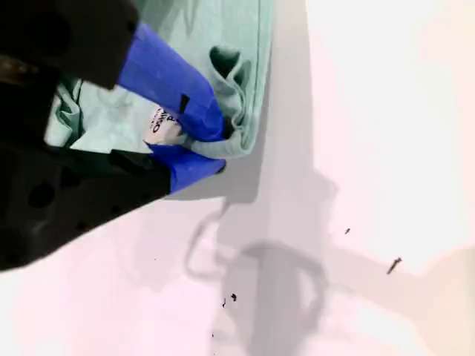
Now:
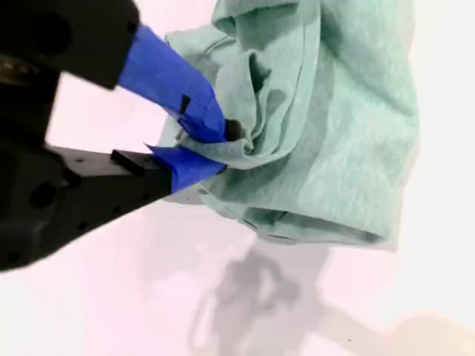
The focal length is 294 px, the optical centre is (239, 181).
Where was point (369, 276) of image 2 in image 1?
[155, 236]
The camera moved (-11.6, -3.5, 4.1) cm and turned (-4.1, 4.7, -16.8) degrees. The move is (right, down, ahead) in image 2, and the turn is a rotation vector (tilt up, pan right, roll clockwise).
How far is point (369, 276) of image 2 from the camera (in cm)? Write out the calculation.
Match in image 1: (155, 236)
Lens distortion: small
Without the rotation = (155, 236) rotated by (4.1, -4.7, 16.8) degrees = (120, 185)
Disparity in x = 120 − 369 = -249 px
Pixels from centre = 120 − 239 = -119 px
Depth = (focal length × move right − pixels from centre × move ahead) / disparity = (294 × (-11.6) − (-119) × 4.1) / (-249) = (-3410.4 − (-487.9)) / (-249) = -2922.5 / (-249) = 11.7 cm
